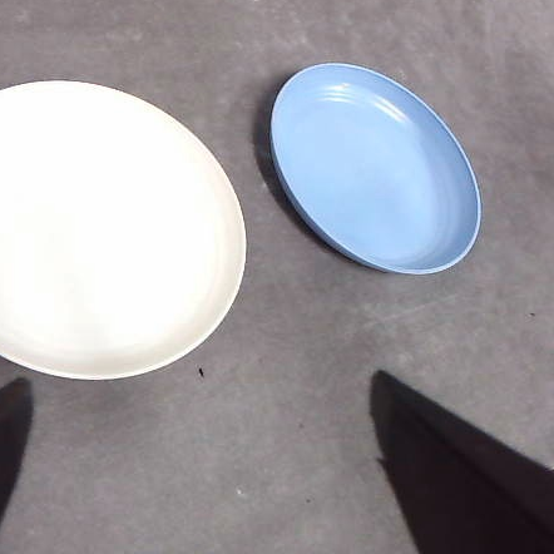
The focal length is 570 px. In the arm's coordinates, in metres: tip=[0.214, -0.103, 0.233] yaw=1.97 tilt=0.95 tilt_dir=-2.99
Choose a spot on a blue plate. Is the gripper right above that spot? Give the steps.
Blue plate: at (377, 164)
Spot straight below the gripper: (71, 514)
Gap right in the image ≈ 0.233 m
Gap up in the image ≈ 0.289 m
Image right, in the arm's axes = (cos(yaw), sin(yaw)) = (cos(1.97), sin(1.97)) = (-0.389, 0.921)
Image up, in the arm's axes = (-sin(yaw), cos(yaw)) = (-0.921, -0.389)
Move = gap right × image right + gap up × image up = 0.233 × (-0.389, 0.921) + 0.289 × (-0.921, -0.389) = (-0.357, 0.102) m
New position = tip + move = (0.214, -0.103) + (-0.357, 0.102) = (-0.143, -0.001) m
Length of the move = √((-0.357)² + 0.102²) = 0.371 m
Lined up (within 0.02 m)? 0.371 ≥ 0.02, so no
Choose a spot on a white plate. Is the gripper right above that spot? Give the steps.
White plate: at (78, 229)
Spot straight below the gripper: (71, 514)
Gap right in the image ≈ -0.017 m
Gap up in the image ≈ 0.167 m
Image right, in the arm's axes = (cos(yaw), sin(yaw)) = (cos(1.97), sin(1.97)) = (-0.389, 0.921)
Image up, in the arm's axes = (-sin(yaw), cos(yaw)) = (-0.921, -0.389)
Move = gap right × image right + gap up × image up = -0.017 × (-0.389, 0.921) + 0.167 × (-0.921, -0.389) = (-0.147, -0.081) m
New position = tip + move = (0.214, -0.103) + (-0.147, -0.081) = (0.067, -0.184) m
Length of the move = √((-0.147)² + (-0.081)²) = 0.168 m
Lined up (within 0.02 m)? 0.168 ≥ 0.02, so no
